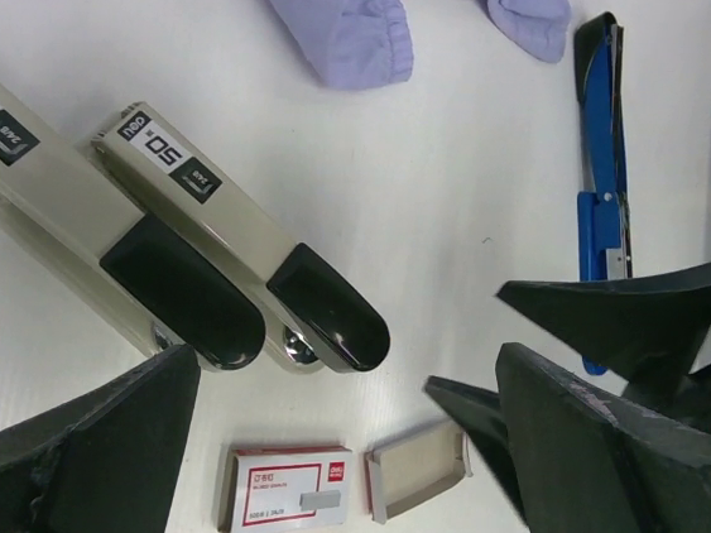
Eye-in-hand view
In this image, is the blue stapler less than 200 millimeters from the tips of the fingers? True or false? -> False
